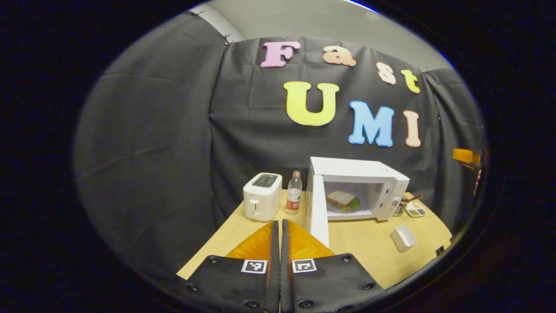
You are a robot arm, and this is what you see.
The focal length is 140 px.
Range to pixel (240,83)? 789mm.
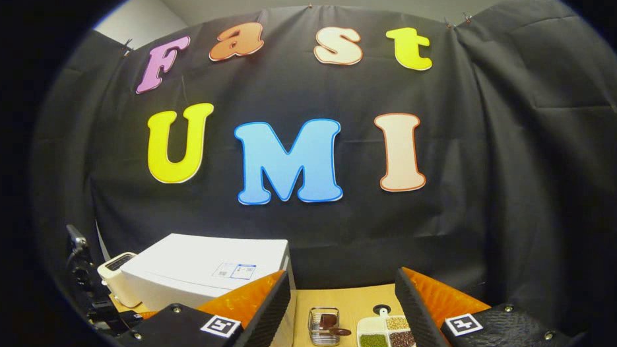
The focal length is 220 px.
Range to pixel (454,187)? 611mm.
